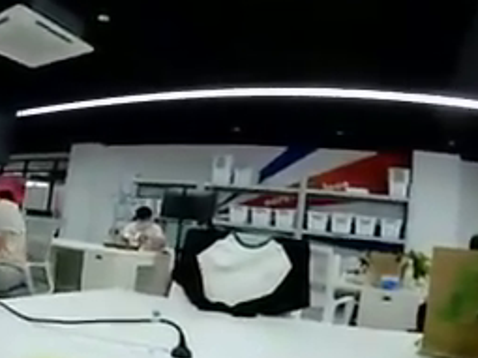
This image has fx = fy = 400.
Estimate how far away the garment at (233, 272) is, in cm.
136.8
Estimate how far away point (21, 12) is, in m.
2.385
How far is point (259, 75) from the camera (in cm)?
375.2
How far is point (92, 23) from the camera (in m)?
2.858
